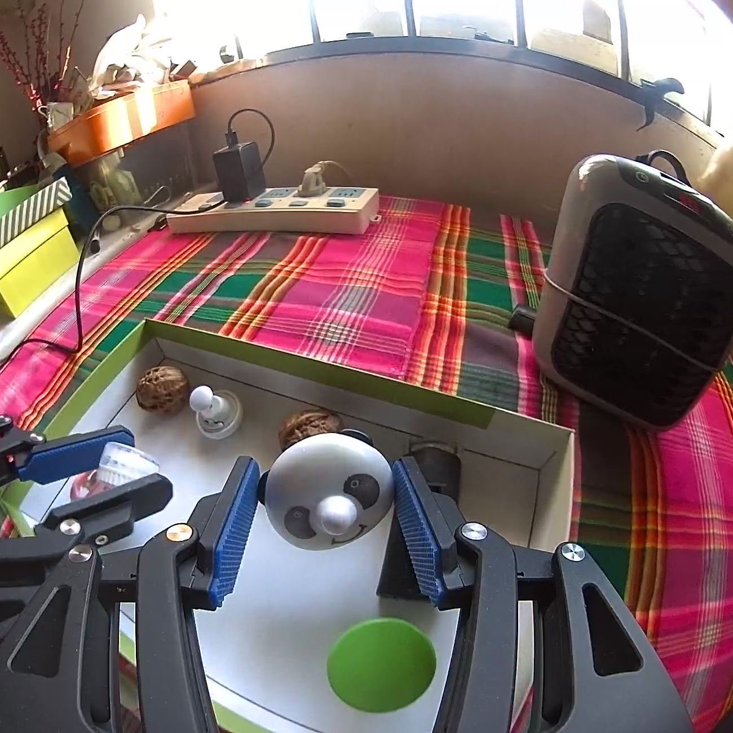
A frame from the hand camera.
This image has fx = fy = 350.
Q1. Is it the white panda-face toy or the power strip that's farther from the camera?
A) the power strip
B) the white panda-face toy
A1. A

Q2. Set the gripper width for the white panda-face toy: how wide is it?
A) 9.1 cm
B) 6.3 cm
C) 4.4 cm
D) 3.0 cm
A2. C

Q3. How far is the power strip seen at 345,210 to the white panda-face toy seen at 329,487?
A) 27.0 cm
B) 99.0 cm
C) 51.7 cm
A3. A

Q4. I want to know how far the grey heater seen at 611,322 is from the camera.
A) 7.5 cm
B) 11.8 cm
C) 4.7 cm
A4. B

